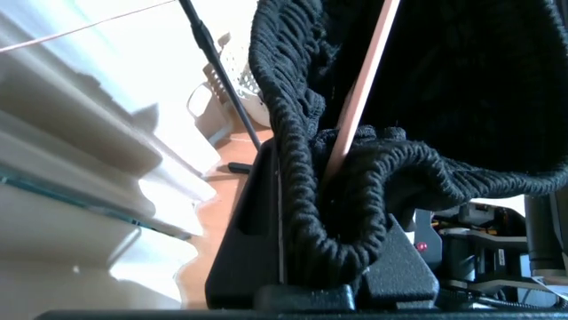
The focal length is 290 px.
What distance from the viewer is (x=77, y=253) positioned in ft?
2.283

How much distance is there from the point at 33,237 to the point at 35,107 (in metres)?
0.259

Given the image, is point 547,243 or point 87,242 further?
point 87,242

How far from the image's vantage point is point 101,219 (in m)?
0.688

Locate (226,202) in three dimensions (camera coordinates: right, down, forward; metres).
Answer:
(-0.237, 0.181, 1.271)

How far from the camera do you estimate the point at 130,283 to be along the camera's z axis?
87.9 centimetres

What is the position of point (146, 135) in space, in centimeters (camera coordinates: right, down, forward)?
(-41.9, -7.9, 90.6)

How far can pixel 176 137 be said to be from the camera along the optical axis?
1022 millimetres

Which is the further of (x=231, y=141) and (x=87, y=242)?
(x=231, y=141)

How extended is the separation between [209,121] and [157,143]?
0.354 meters

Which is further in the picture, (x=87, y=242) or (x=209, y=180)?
(x=209, y=180)

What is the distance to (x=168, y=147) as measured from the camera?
3.331 feet

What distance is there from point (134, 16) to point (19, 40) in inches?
12.81

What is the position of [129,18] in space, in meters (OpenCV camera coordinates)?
(-0.404, -0.380, 0.769)

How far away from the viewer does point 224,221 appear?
1.233 m

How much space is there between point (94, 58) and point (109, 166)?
10.99 inches

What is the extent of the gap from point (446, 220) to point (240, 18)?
130.8 centimetres

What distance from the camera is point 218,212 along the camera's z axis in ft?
4.128

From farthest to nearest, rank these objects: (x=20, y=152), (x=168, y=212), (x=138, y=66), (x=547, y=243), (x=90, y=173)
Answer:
1. (x=168, y=212)
2. (x=138, y=66)
3. (x=90, y=173)
4. (x=20, y=152)
5. (x=547, y=243)

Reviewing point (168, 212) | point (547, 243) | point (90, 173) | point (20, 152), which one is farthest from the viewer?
point (168, 212)

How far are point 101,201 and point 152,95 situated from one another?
32.7 cm

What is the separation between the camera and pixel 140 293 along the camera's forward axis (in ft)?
2.966

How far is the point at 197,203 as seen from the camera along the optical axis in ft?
4.021
